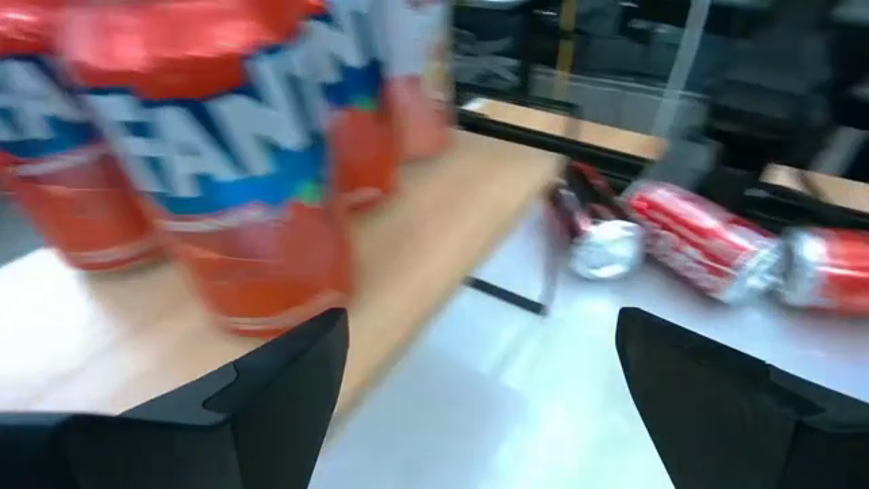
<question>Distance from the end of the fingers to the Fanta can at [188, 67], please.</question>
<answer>Distance is 95 mm.</answer>
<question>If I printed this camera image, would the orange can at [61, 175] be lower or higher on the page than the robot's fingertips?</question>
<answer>The orange can at [61, 175] is higher in the camera image.</answer>
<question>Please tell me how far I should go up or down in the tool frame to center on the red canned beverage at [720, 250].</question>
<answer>The TCP, moving up or down in gripper coordinates to center on the red canned beverage at [720, 250], needs to go 63 mm down.</answer>
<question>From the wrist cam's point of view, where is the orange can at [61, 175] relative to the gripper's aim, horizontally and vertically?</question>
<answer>The offset is 155 mm left and 25 mm up.</answer>
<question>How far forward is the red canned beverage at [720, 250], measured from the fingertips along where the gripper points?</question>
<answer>Approx. 226 mm.</answer>
